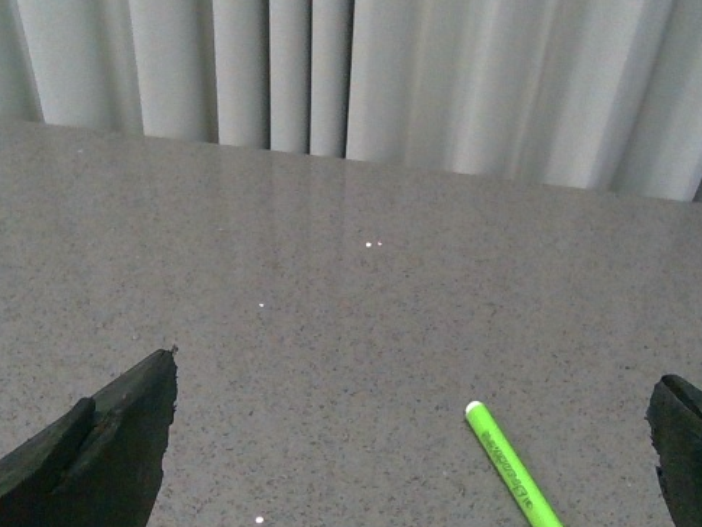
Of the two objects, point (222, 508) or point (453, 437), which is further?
point (453, 437)

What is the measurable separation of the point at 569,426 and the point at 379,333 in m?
0.152

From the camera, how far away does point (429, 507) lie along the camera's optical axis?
0.334 metres

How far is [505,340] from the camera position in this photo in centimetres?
45.5

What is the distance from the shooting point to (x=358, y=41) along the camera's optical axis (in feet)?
2.088

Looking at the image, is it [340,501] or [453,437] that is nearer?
[340,501]

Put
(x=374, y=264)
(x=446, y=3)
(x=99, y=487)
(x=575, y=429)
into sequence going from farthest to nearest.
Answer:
(x=446, y=3), (x=374, y=264), (x=575, y=429), (x=99, y=487)

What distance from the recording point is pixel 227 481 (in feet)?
1.123

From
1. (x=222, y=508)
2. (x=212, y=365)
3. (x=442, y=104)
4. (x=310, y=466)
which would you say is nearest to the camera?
(x=222, y=508)

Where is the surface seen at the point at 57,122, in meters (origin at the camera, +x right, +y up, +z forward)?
(-0.388, 0.186, 0.759)

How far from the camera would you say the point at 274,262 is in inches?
20.89

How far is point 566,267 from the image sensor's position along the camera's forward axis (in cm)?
54.5

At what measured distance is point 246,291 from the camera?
19.38 inches

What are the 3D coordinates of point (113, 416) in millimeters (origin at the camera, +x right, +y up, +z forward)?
(-33, -21, 80)

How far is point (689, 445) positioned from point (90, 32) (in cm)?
78.6

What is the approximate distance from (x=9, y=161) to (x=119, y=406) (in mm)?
720

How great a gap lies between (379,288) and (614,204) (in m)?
0.332

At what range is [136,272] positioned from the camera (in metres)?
0.510

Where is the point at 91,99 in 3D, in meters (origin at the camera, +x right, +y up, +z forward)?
(-0.339, 0.215, 0.752)

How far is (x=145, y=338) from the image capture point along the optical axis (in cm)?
44.2

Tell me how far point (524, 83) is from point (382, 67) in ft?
0.537

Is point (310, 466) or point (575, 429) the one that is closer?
point (310, 466)

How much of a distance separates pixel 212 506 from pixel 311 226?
312mm
